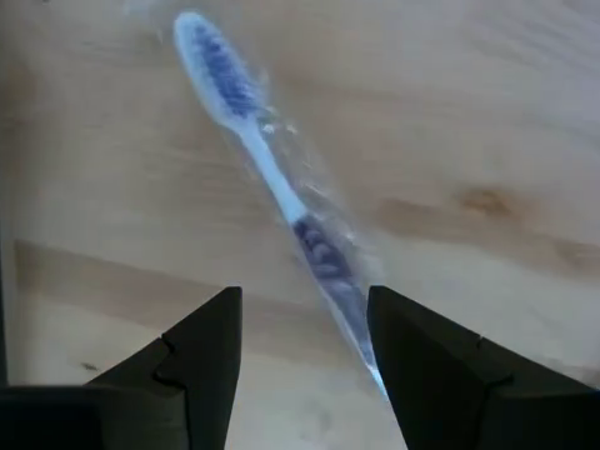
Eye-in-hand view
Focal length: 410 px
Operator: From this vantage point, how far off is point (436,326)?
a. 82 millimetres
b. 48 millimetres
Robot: a
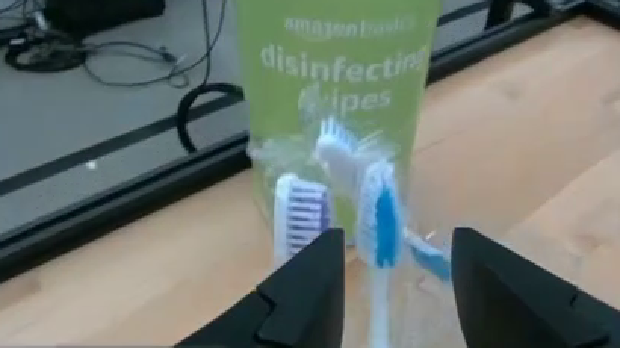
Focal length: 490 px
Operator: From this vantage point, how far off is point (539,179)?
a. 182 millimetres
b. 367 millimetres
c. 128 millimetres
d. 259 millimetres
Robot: b
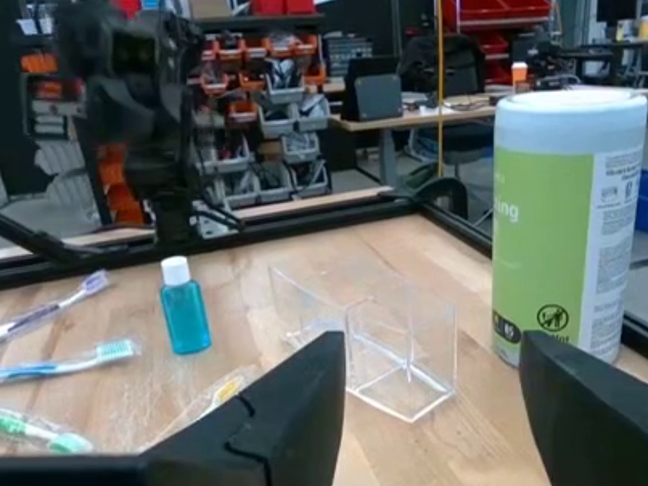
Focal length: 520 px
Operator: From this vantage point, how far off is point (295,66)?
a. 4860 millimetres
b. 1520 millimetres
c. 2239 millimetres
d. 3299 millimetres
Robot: c
